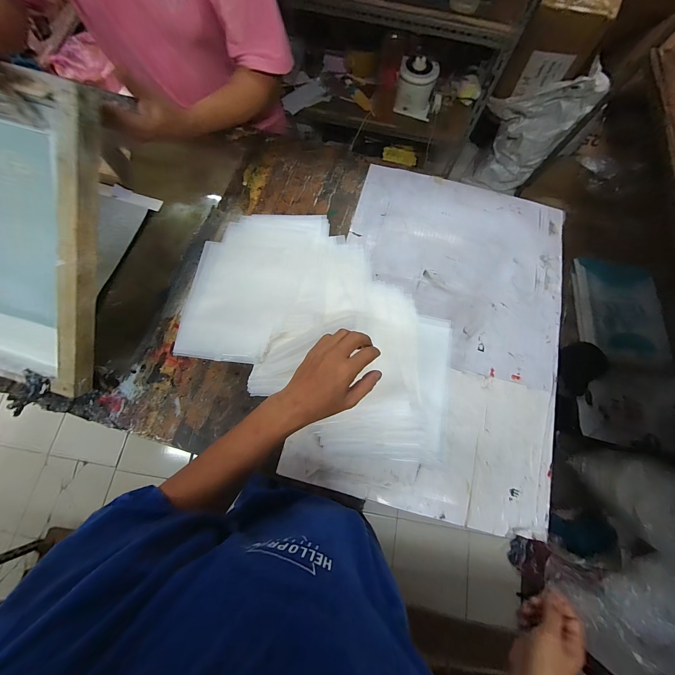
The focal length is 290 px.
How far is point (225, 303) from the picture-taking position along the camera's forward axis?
1.909ft

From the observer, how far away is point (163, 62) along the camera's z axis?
63.1 cm

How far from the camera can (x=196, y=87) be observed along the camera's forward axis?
0.682m

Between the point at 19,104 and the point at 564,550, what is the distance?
5.944 ft

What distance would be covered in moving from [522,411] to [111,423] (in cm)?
76.0

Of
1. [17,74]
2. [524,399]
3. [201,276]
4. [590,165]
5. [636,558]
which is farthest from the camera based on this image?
[590,165]

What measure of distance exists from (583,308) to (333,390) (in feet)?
5.483

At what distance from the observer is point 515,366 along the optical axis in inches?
22.04

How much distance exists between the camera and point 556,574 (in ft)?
3.516

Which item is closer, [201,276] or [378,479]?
[378,479]

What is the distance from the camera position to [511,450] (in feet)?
1.719

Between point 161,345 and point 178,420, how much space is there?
15.1 centimetres

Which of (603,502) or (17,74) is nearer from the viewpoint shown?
(17,74)

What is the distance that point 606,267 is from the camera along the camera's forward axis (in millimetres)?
1449

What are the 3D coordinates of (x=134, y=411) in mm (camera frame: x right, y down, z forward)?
(-376, 136, 537)

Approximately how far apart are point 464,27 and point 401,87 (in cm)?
33.9

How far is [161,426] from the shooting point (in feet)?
1.748

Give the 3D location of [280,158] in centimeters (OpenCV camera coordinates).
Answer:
(-14.2, -44.3, 71.7)

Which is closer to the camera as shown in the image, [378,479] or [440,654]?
[378,479]

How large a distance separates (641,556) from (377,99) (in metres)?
2.035

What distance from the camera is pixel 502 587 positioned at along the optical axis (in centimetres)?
118.0

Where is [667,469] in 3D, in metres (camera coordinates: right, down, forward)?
(1.085, 0.433, 0.952)

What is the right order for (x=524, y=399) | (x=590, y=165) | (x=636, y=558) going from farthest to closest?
1. (x=590, y=165)
2. (x=636, y=558)
3. (x=524, y=399)
